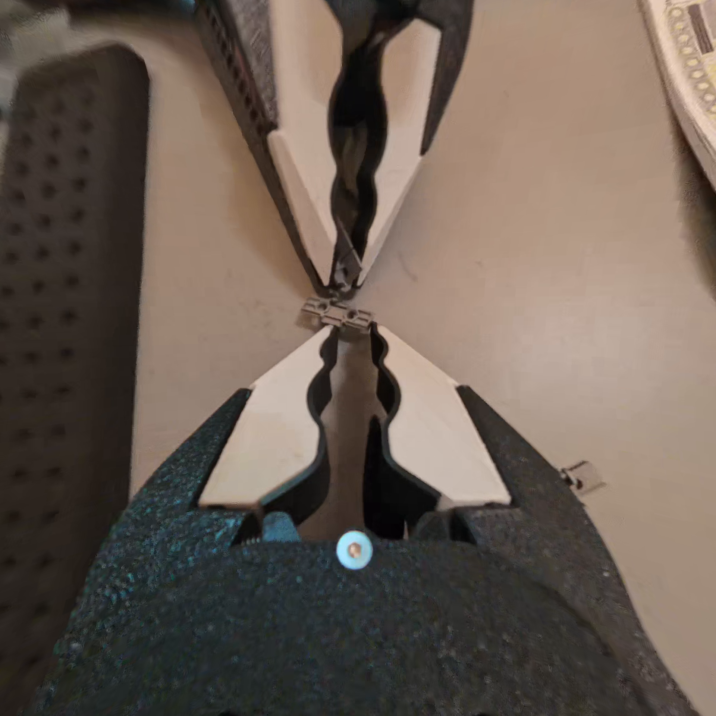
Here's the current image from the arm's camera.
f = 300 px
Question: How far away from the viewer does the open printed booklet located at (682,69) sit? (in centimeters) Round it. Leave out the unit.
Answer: 16

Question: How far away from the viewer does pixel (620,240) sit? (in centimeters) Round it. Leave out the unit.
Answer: 15

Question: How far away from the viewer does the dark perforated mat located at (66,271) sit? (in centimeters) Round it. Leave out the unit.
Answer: 18

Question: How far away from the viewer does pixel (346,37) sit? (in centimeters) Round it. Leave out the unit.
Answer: 12

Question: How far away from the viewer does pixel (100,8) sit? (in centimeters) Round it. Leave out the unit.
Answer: 24

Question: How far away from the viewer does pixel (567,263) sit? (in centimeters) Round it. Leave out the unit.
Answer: 15

